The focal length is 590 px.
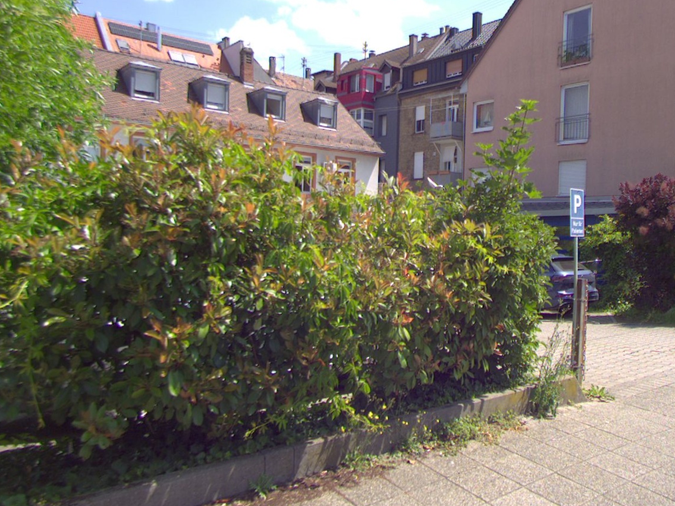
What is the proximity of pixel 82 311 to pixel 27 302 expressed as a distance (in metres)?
0.30

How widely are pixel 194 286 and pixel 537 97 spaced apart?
101 inches

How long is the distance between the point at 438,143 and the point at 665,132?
82.5 ft

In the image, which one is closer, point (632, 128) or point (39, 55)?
point (39, 55)

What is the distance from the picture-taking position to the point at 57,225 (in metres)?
2.81

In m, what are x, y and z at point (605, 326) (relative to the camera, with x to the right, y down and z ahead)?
(4.83, 1.27, 10.23)

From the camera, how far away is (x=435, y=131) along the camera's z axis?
41.6m

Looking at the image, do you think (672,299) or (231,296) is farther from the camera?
(672,299)

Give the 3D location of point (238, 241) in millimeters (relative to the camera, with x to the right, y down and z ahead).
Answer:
(-453, -55, 2804)

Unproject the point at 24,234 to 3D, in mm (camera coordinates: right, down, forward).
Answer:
(-1258, -73, 2546)

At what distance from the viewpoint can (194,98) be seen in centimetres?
281

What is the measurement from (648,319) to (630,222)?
234cm

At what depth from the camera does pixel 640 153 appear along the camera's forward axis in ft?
62.0

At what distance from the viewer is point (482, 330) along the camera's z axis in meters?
10.8

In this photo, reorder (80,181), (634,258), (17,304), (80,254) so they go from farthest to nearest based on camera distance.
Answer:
(634,258) > (80,181) > (17,304) > (80,254)

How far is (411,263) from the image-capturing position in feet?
12.3

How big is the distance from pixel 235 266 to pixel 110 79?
4.32 meters

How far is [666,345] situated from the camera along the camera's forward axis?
7578 millimetres

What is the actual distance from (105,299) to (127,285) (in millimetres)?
204

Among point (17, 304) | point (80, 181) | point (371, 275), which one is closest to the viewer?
point (17, 304)

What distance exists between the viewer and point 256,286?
2.83 metres

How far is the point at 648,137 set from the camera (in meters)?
18.6

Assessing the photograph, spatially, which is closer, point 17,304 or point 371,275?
point 17,304
